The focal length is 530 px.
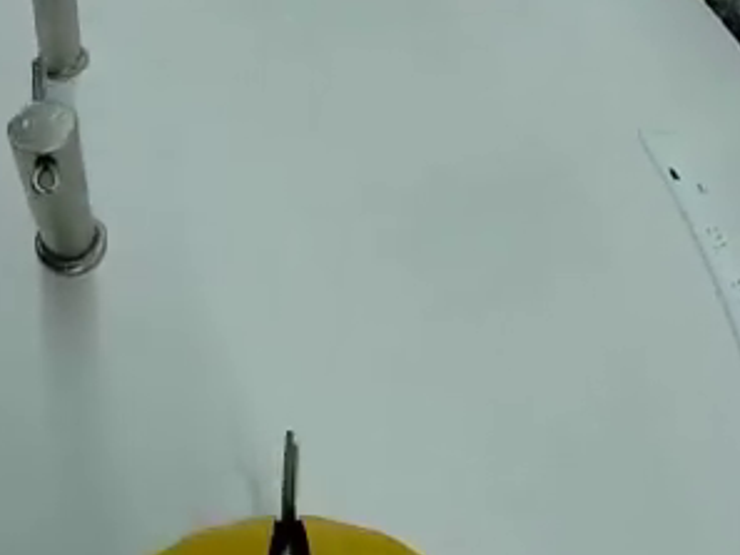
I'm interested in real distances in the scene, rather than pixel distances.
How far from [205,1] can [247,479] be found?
23.6cm

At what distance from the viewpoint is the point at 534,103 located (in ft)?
0.980

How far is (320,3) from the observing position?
0.274 meters

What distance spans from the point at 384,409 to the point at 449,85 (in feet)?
0.595

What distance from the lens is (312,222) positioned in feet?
0.666

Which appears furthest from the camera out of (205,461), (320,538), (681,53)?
(681,53)

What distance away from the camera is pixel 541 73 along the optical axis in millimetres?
320

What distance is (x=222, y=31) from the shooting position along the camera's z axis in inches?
9.36

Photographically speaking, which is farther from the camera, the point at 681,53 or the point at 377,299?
the point at 681,53

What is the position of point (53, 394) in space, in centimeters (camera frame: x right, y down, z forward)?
(-9.7, 3.7, 14.1)

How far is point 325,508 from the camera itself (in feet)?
0.517

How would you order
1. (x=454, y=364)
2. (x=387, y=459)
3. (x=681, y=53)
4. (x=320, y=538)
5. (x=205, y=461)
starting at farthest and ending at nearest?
(x=681, y=53)
(x=454, y=364)
(x=387, y=459)
(x=205, y=461)
(x=320, y=538)

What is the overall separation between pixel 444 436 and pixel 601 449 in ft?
0.265

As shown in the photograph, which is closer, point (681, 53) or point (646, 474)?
point (646, 474)

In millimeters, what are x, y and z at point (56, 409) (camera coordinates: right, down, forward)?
(-96, 42, 139)

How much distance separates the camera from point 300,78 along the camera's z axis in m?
0.238

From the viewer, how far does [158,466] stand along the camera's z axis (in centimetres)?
14.4

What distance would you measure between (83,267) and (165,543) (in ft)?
0.317

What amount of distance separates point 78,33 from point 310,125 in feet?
0.372

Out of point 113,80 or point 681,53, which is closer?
point 113,80

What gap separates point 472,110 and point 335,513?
0.210 meters

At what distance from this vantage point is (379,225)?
8.43 inches

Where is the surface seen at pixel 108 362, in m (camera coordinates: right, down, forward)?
(-0.082, 0.027, 0.152)
